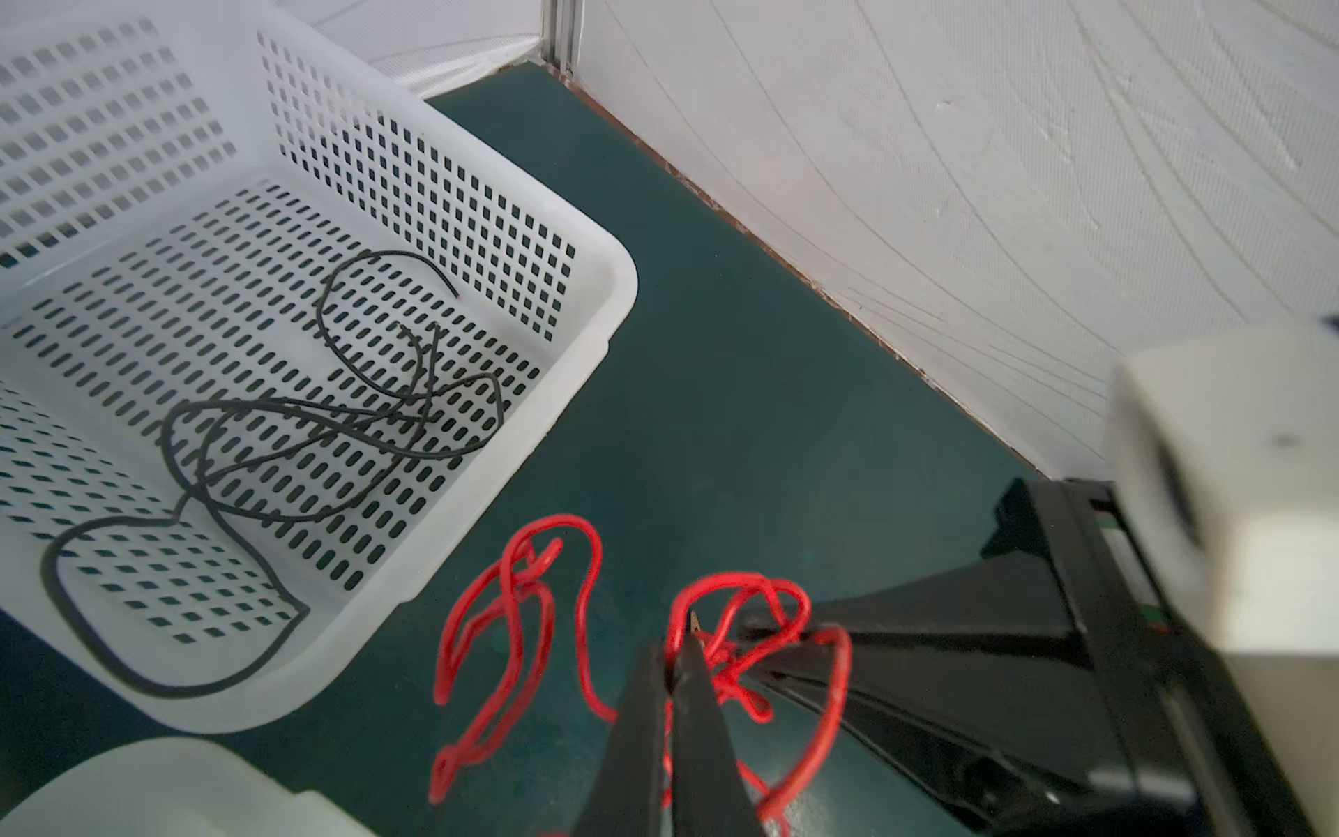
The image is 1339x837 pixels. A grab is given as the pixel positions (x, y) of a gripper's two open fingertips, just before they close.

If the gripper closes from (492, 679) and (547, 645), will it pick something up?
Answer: No

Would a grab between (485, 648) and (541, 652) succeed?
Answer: Yes

